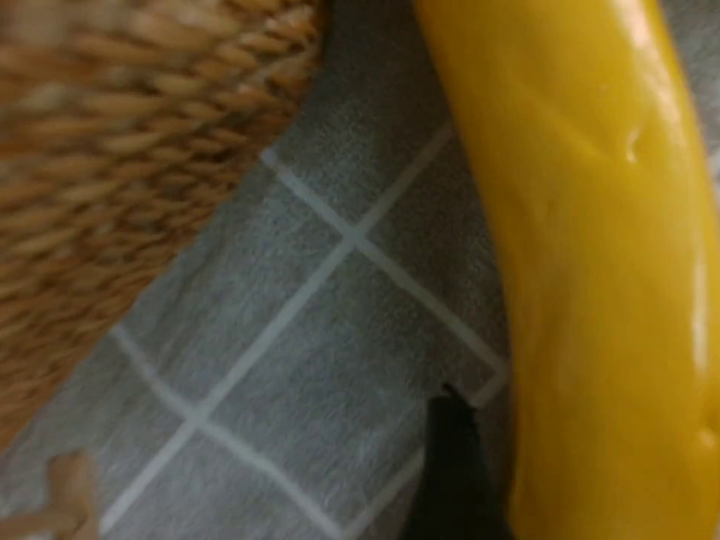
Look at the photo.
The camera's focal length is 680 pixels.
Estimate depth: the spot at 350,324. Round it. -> approximately 13 cm
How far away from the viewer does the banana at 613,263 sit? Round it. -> approximately 9 cm
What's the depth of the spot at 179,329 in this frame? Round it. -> approximately 14 cm
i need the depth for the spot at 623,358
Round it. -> approximately 9 cm
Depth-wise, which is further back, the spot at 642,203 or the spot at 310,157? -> the spot at 310,157
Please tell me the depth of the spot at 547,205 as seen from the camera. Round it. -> approximately 10 cm
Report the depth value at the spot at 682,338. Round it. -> approximately 9 cm
